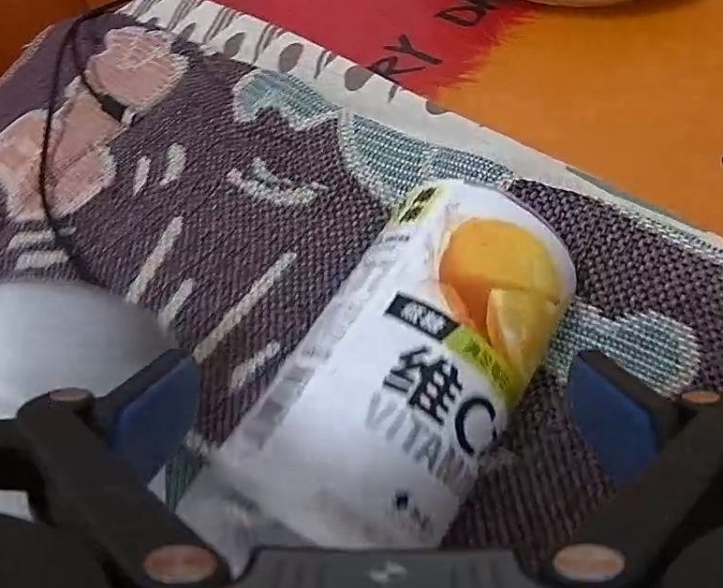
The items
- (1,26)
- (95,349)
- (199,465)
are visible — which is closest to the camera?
(95,349)

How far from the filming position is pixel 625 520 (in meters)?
0.070

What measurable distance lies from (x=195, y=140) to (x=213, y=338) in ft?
0.372

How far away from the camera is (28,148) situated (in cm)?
34.0

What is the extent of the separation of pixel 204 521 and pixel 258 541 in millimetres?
19

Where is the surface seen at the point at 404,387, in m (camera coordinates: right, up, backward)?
(0.010, -0.022, -0.162)

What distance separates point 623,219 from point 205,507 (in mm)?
167

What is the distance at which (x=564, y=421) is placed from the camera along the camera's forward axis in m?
0.212

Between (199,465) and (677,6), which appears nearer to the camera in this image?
(199,465)

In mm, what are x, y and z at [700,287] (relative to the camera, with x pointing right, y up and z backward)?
(110, -1, -209)

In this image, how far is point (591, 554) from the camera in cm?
6.5

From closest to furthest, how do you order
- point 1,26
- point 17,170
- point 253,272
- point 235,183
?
point 253,272 → point 235,183 → point 17,170 → point 1,26

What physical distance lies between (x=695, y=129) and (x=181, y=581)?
293 mm

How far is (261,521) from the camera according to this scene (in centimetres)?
20.7

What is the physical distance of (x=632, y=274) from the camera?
8.64 inches

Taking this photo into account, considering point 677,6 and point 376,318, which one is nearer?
point 376,318

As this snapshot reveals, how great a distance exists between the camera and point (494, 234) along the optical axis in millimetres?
183

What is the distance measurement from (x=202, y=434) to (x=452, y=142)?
146 mm

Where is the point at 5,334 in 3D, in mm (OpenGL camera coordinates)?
(-95, -13, -170)

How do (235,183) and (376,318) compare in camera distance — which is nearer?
(376,318)

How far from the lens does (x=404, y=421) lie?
0.523 ft

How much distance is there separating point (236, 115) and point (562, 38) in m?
0.173

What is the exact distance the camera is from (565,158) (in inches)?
11.21
